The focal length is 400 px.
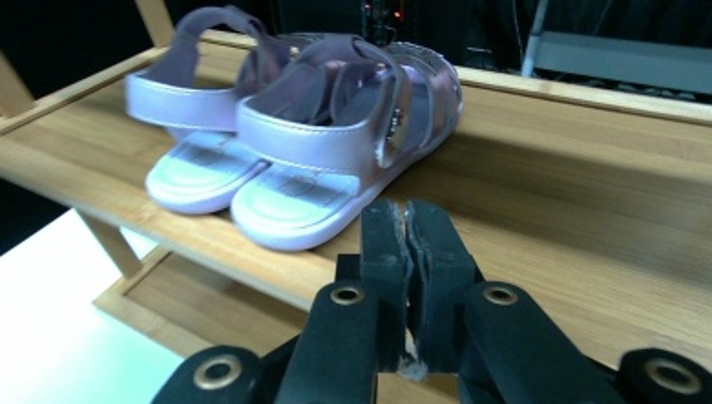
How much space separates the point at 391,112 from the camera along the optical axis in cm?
16.1

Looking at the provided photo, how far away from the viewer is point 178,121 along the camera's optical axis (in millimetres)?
171

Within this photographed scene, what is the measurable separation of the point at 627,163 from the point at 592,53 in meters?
1.607

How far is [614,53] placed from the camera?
1.473m

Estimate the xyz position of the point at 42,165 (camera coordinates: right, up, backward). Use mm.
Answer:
(-183, 21, -234)

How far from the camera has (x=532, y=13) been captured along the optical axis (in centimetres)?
181.1

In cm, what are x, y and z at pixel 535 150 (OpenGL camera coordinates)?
(10.3, 2.9, -22.4)

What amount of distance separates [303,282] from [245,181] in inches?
2.41

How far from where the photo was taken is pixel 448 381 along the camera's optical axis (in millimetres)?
308

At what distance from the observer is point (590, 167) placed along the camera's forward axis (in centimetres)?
21.0

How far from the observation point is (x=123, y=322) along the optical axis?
36.9 cm

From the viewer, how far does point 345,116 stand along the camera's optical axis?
0.230 m

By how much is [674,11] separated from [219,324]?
214.0cm

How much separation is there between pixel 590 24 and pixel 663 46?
15.05 inches

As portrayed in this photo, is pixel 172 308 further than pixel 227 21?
Yes

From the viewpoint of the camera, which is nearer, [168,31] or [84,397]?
[84,397]

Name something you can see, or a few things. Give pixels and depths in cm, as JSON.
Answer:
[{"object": "sandals", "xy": [298, 138], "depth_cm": 14.1}]
